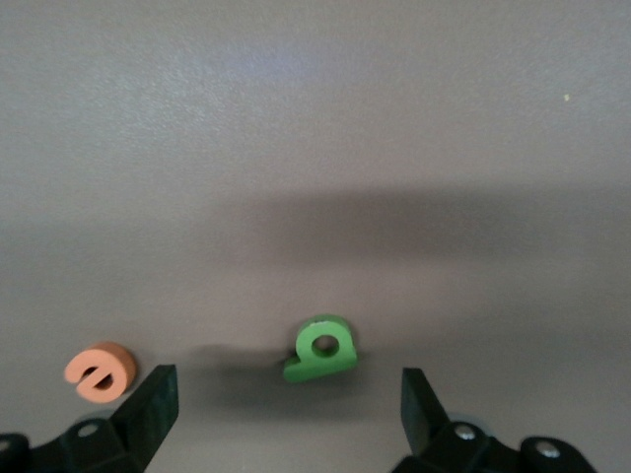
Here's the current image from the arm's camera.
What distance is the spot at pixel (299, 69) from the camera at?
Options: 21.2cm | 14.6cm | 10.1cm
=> 14.6cm
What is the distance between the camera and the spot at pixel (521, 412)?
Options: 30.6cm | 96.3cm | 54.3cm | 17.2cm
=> 17.2cm
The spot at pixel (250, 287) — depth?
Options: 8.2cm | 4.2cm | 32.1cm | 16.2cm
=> 16.2cm
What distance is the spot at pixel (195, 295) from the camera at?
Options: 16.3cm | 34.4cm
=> 16.3cm
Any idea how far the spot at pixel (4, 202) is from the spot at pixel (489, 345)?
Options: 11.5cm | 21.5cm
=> 21.5cm
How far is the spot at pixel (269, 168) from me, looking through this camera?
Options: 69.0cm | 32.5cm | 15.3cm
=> 15.3cm
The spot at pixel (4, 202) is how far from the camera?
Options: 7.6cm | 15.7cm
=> 15.7cm
